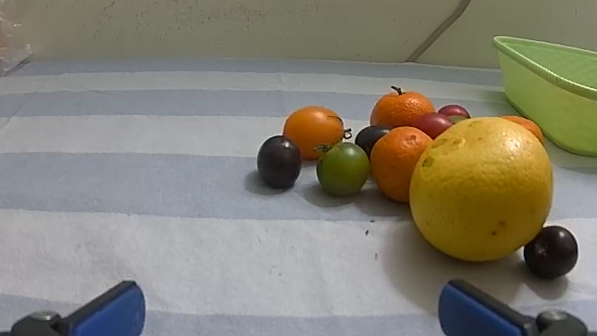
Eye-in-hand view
Quick one: the big yellow citrus seen at (x=481, y=188) or the light green basket, which is farther out from the camera?
the light green basket
I want to know how far the green tomato seen at (x=344, y=168) is from the camera. In centimeters, please.
24.0cm
From this photo, how wide is the green tomato seen at (x=344, y=168) in centimeters?
2.8cm
